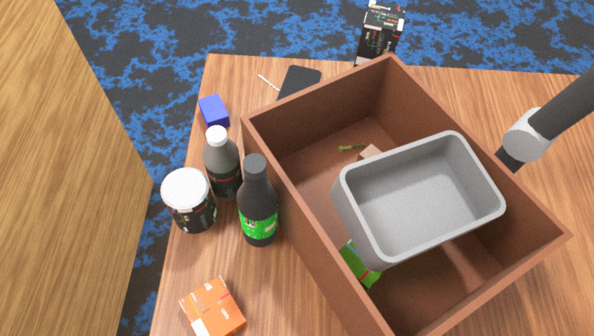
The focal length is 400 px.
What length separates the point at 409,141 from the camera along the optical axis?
756mm

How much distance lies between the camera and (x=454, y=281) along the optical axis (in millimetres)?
665

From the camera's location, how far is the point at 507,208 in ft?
1.999

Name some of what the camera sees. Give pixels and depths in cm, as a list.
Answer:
- bottle (222, 164): 61.7 cm
- bin (414, 199): 59.7 cm
- block (213, 111): 78.3 cm
- box (213, 310): 60.0 cm

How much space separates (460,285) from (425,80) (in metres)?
0.461

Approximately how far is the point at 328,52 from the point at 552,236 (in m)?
1.486

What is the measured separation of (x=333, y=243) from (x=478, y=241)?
260 millimetres

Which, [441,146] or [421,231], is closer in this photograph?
[421,231]

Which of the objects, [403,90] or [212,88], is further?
[212,88]

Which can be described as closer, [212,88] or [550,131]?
[550,131]

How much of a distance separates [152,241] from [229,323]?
87.5cm

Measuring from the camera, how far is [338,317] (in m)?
0.622

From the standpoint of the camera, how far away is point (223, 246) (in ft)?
2.229

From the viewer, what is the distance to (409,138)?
2.470 feet

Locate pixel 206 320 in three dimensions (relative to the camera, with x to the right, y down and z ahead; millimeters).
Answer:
(-135, 229, 591)

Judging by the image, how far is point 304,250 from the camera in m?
0.627

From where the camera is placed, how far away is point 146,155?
1544 mm

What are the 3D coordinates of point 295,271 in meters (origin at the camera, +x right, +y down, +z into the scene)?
(-0.002, 0.173, 0.663)
